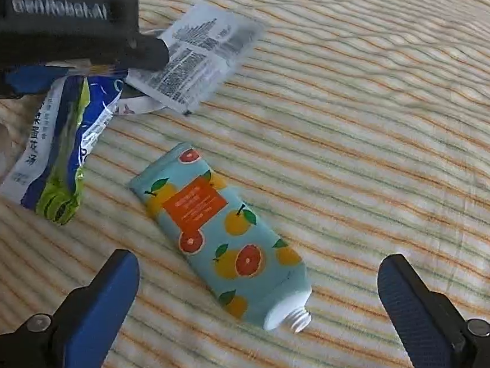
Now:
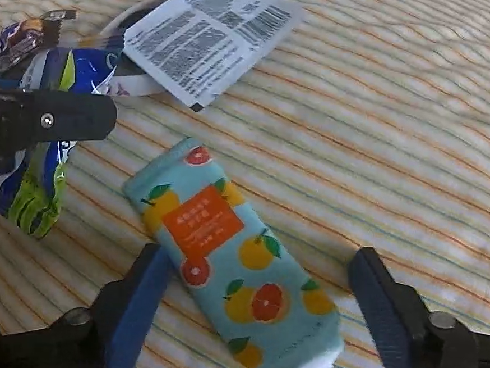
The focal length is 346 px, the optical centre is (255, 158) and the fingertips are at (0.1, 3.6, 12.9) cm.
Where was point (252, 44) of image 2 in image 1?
[227, 60]
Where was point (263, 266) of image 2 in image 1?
[243, 231]
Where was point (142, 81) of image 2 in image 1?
[144, 101]
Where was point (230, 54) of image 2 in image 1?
[210, 70]
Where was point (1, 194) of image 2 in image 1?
[29, 193]
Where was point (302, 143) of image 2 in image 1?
[272, 139]
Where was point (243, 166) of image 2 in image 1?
[226, 159]
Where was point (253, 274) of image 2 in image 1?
[236, 239]
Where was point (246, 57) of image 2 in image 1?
[223, 71]
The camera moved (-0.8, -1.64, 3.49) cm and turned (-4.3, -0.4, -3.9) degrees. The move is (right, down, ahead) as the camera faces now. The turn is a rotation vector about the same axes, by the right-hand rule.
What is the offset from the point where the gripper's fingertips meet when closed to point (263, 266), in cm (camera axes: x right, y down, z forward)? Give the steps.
Match in image 1: (243, 231)
Lens distortion: small
Without the rotation = (243, 231) rotated by (4.3, 0.4, 3.9) degrees = (242, 203)
Shift in y = 203 - 266 = -63 px
Pixels from centre = 203 - 158 = 45 px
Depth = (focal length × move down - pixels from centre × move ahead) / shift = (346 × (-1.64) - 45 × 3.49) / (-63) = (-567.44 - 157.05) / (-63) = -724.49 / (-63) = 11.5 cm
Right of the camera = (x - centre x) × depth / focal length = (263 - 255) × 11.5 / 346 = 0.3 cm
Down from the camera = (y - centre y) × depth / focal length = (266 - 158) × 11.5 / 346 = 3.6 cm
Offset = (right, down, depth) - fingertips = (0.3, 3.6, 11.5) - (0.1, 3.6, 12.9) = (0.2, 0.0, -1.4) cm
Is that point where the fingertips would close? yes
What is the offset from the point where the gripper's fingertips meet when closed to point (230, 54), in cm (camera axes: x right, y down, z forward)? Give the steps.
Match in image 1: (210, 70)
Lens distortion: too large to triangulate
Depth ≈ 15.0 cm
Right of the camera ≈ -1.1 cm
Down from the camera ≈ -4.7 cm
Offset = (right, down, depth) - fingertips = (-1.1, -4.7, 15.0) - (0.1, 3.6, 12.9) = (-1.2, -8.3, 2.1) cm
Is that point where the fingertips would close? no
